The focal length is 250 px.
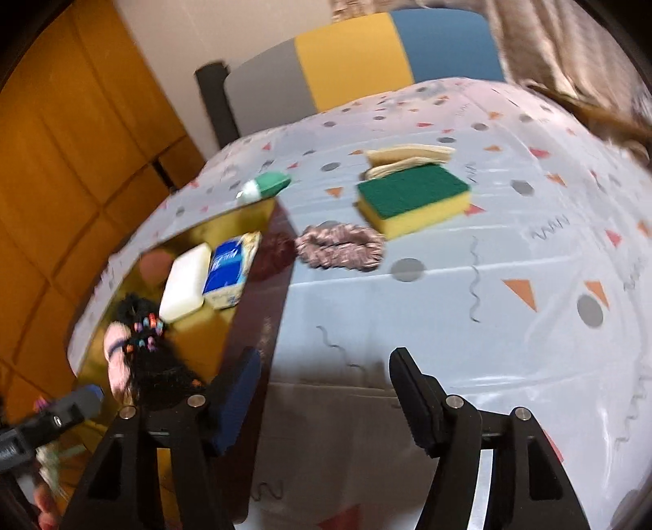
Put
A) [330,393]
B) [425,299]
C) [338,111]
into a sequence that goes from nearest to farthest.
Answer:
[330,393], [425,299], [338,111]

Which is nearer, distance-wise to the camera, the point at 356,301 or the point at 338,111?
the point at 356,301

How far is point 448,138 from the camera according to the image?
32.7cm

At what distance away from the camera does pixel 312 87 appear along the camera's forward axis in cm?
72.1

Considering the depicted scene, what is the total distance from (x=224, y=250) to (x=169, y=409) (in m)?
0.195

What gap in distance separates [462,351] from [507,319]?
4.4 centimetres

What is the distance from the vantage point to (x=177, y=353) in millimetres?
215

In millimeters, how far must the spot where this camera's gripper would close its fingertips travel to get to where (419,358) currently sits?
61

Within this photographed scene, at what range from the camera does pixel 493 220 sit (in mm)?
196

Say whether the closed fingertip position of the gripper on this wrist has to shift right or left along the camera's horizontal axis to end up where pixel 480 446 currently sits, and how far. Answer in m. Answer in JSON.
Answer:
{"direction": "right", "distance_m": 0.043}

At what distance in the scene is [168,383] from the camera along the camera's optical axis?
0.154 meters

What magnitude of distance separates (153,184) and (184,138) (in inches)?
15.87

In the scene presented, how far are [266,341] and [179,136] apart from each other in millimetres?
1547

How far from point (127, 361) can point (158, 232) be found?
44.0 centimetres

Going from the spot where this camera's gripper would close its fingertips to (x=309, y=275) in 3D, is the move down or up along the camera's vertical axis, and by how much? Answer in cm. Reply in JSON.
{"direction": "up", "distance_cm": 4.5}

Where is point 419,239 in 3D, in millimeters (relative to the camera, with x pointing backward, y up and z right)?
(-210, 40, 86)

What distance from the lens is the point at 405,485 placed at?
97mm

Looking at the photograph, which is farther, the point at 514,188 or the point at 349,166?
the point at 349,166

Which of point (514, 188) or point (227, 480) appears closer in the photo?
point (227, 480)

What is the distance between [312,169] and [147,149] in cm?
117.2

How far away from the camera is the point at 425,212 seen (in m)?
0.205

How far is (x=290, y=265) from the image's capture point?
226 millimetres

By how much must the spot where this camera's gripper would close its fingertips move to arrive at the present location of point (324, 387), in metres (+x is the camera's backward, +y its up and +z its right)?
(-0.022, -0.029, 0.000)

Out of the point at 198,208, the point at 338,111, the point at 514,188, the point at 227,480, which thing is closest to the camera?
the point at 227,480

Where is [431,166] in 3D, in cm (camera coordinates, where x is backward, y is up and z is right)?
(-23.1, 12.8, 11.7)

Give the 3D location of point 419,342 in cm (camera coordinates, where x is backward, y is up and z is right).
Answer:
(-15.1, -3.8, 6.2)

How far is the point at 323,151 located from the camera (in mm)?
427
